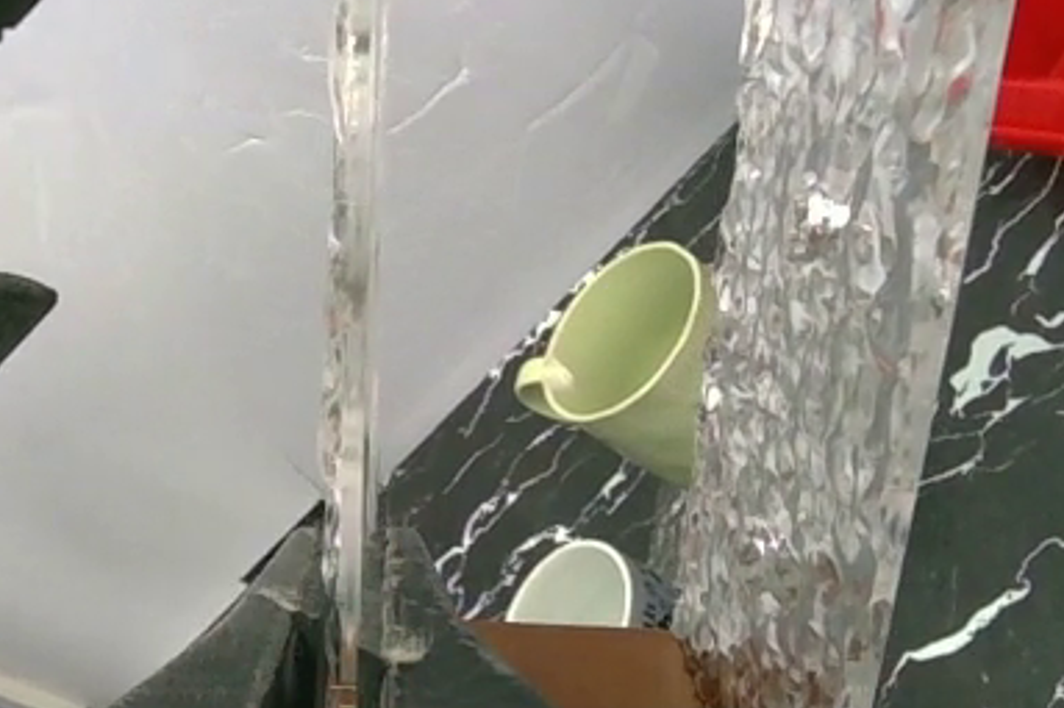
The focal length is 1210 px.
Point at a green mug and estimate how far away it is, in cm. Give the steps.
Location: (632, 415)
Edges: (597, 438), (693, 256)
Size in pixels = sqrt((693 - 597)**2 + (438 - 256)**2) = 206 px
Real size ~ 8.9 cm
Depth = focal length * real size / size in pixels = 1210 * 8.9 / 206 = 52.3 cm
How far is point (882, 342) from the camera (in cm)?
12.0
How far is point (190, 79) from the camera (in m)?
0.64
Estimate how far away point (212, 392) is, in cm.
76.4
